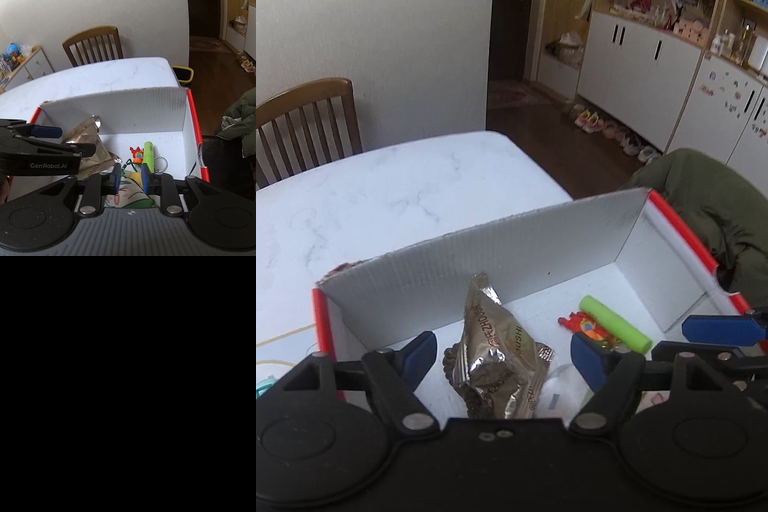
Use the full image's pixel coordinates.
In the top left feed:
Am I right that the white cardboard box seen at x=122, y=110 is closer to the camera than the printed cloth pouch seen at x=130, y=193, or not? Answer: No.
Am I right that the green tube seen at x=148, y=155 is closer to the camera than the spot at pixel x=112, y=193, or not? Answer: No.
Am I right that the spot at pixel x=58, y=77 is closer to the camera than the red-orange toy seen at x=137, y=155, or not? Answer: No.
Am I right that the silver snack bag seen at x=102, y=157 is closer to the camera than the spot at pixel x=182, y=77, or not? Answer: Yes.
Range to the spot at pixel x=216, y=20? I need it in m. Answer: 1.762 metres.
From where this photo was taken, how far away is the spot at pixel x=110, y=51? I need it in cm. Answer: 100.5 centimetres.
